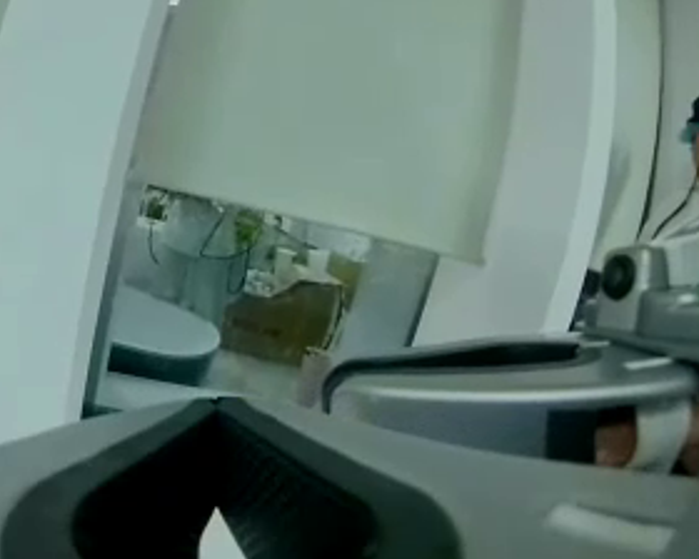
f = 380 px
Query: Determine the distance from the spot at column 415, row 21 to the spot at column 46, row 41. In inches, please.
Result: Straight line: 28 inches.
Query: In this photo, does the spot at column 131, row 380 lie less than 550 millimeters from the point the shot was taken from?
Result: no
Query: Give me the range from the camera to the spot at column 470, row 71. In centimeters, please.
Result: I'd say 81 centimeters.
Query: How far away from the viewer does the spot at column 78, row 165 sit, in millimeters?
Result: About 386 millimeters.
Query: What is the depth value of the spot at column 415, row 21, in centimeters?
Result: Approximately 72 centimeters.
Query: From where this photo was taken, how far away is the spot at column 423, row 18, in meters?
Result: Maybe 0.73 meters.
